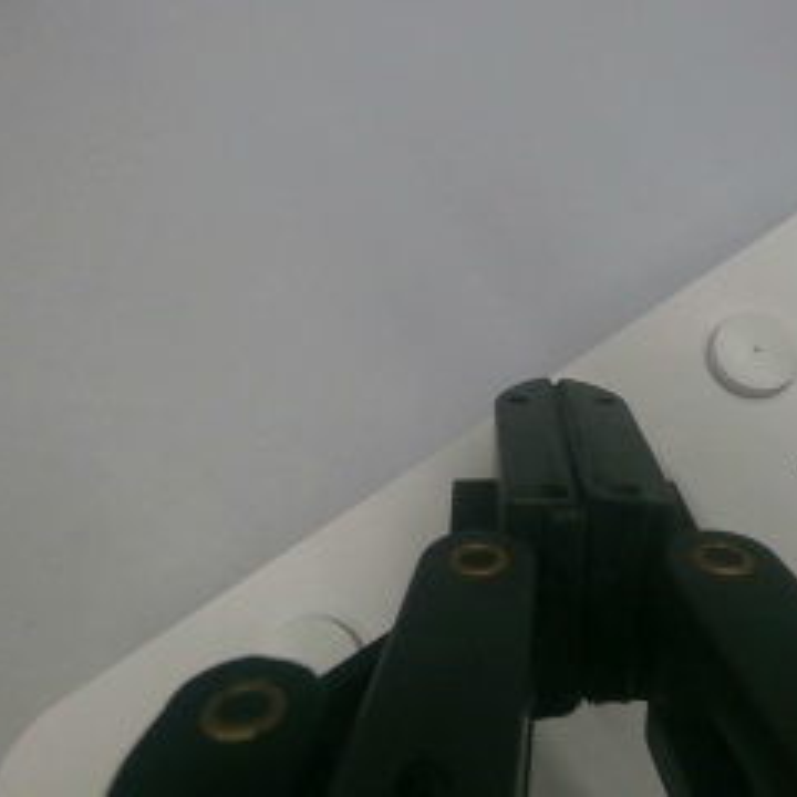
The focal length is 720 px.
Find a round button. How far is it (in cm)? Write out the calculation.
Position in the image: (752, 356)
Endpoints: (721, 324), (784, 388)
Size in pixels = sqrt((784 - 721)**2 + (388 - 324)**2) = 90 px
True size ~ 1.4 cm
Depth = focal length * true size / size in pixels = 720 * 1.4 / 90 = 11.2 cm
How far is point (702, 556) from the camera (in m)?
0.071
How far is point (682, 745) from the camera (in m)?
0.067
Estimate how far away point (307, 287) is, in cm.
16.2
